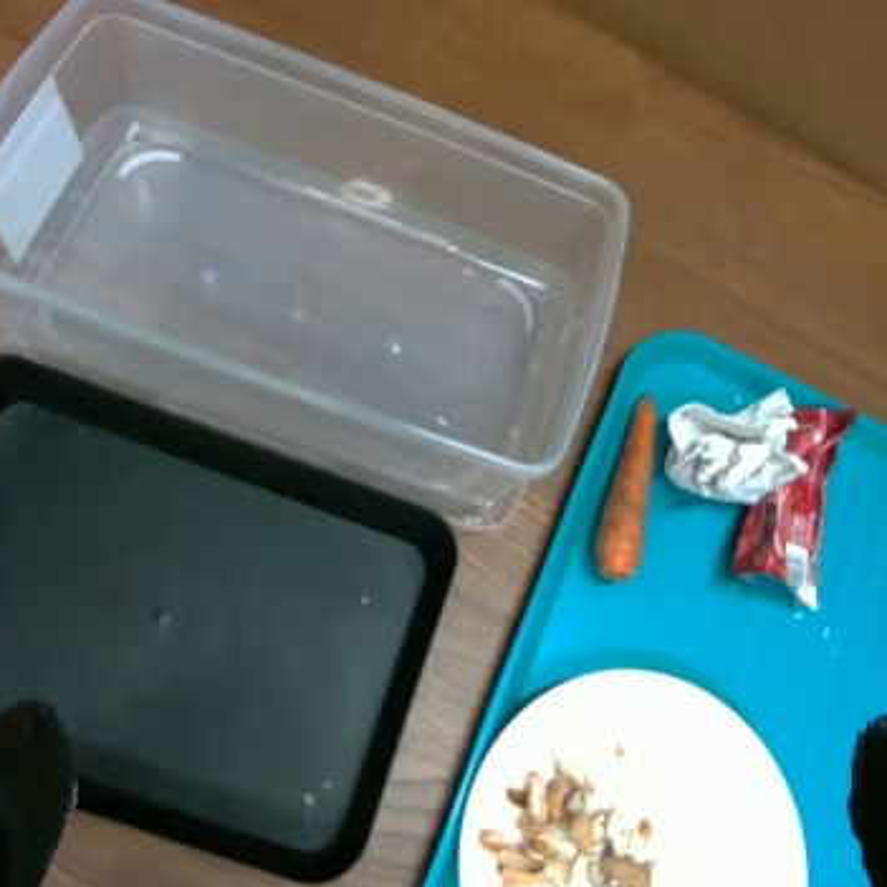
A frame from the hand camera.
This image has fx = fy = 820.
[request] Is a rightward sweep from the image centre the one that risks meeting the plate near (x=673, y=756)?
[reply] Yes.
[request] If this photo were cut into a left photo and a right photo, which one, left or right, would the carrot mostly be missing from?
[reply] Left.
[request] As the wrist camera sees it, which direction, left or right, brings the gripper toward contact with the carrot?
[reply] Right.
